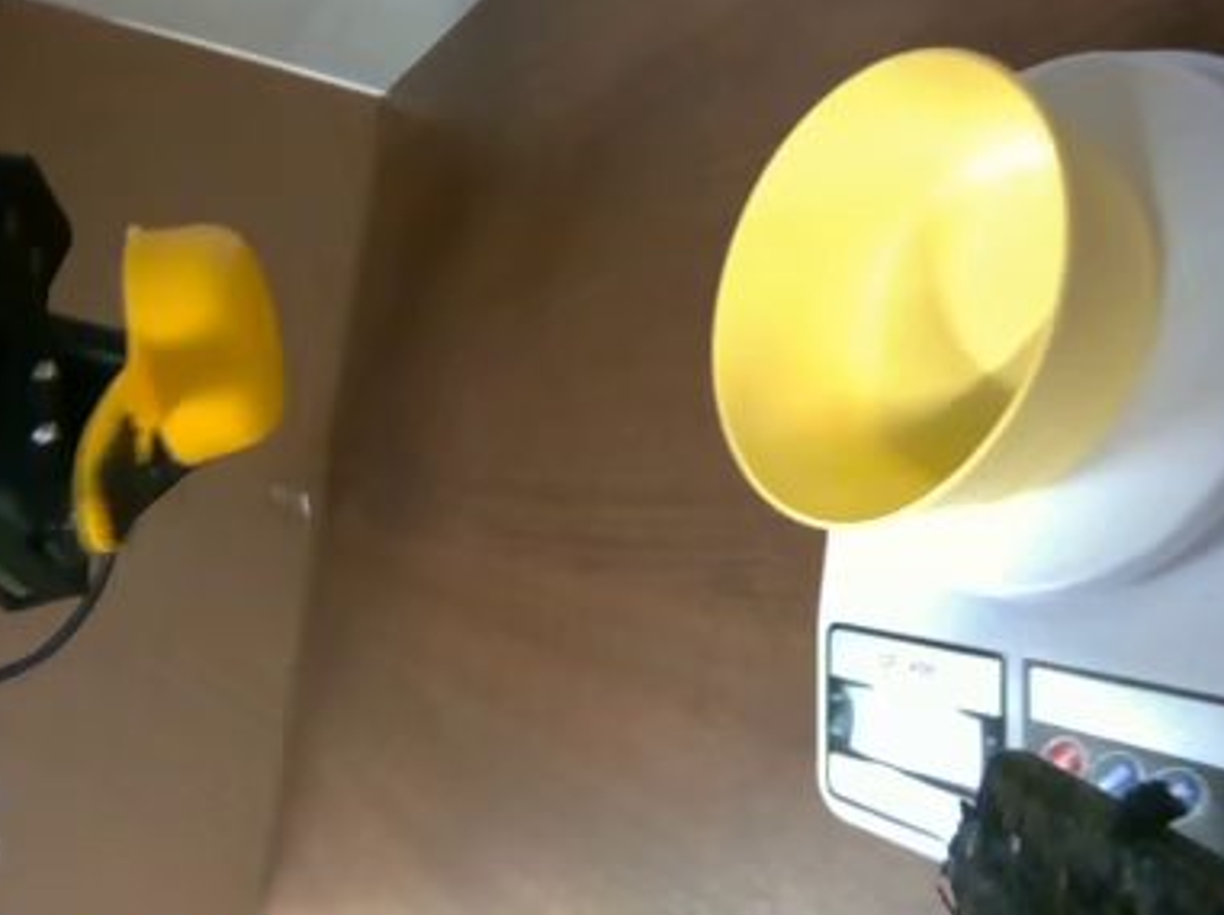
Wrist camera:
Width-wise, the pale-yellow bowl @ x=942, y=268 comes in at 5 inches.
The pale-yellow bowl @ x=942, y=268 appears at a camera distance of 11 inches.
